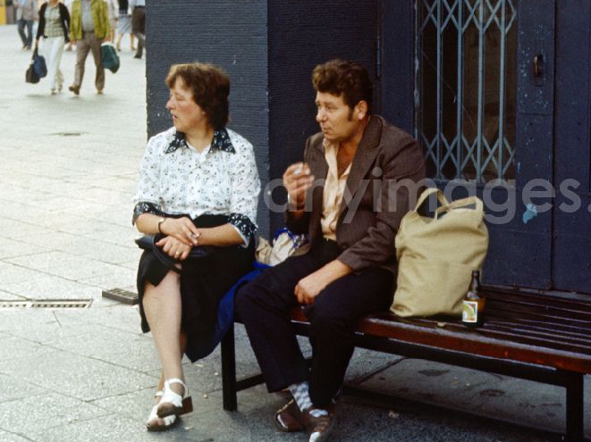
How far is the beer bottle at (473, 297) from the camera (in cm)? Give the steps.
Edge pixels: (475, 270), (471, 326)
Actual size ≈ 21.8 cm
Size in the image = sqrt((475 - 471)^2 + (326 - 270)^2) = 56 px
Focal length ≈ 1220 px
Depth = focal length * actual size / size in the image = 1220 * 21.8 / 56 = 474.9 cm
